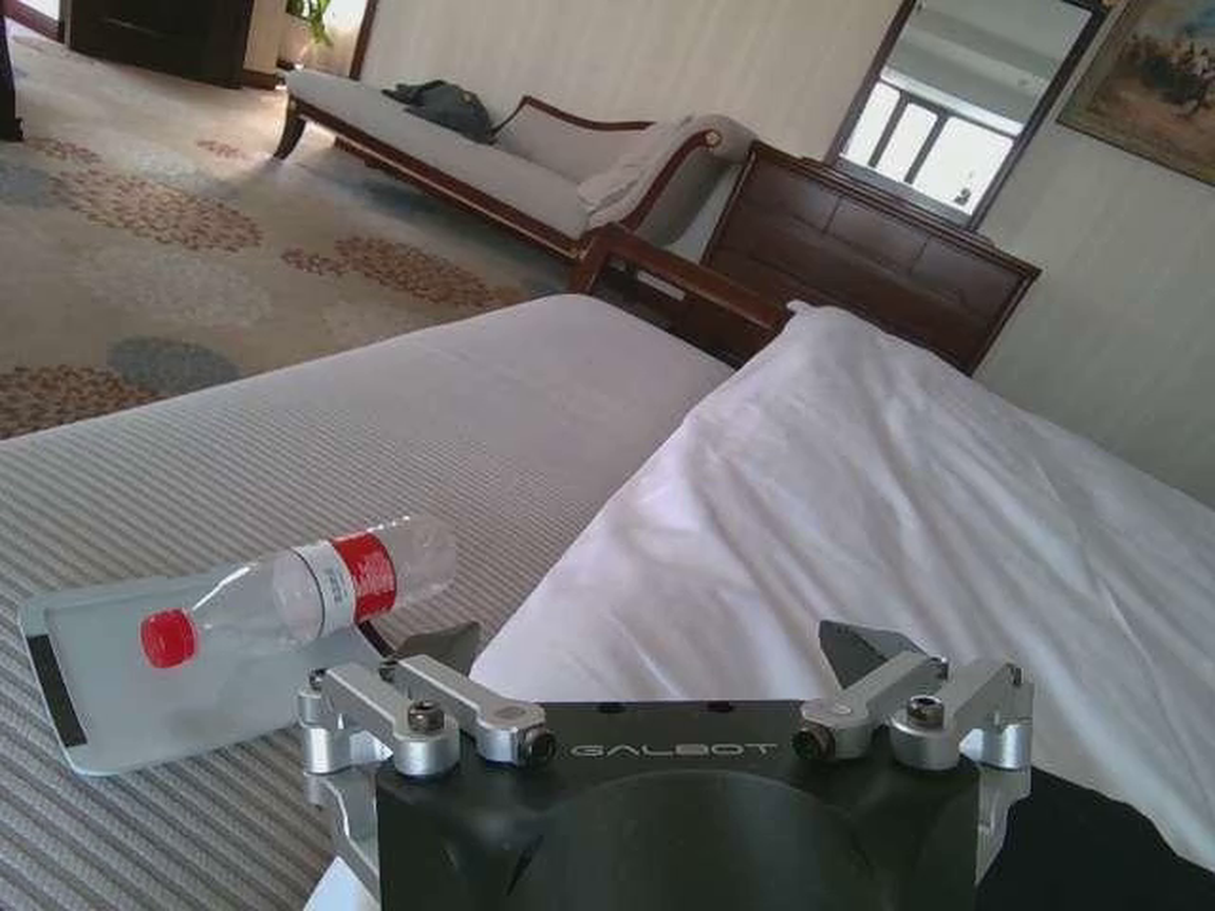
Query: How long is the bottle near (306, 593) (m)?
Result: 0.211
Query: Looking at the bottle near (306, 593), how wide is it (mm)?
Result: 58
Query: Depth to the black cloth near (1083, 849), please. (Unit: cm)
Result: 35.7
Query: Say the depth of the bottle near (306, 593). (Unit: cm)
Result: 47.1
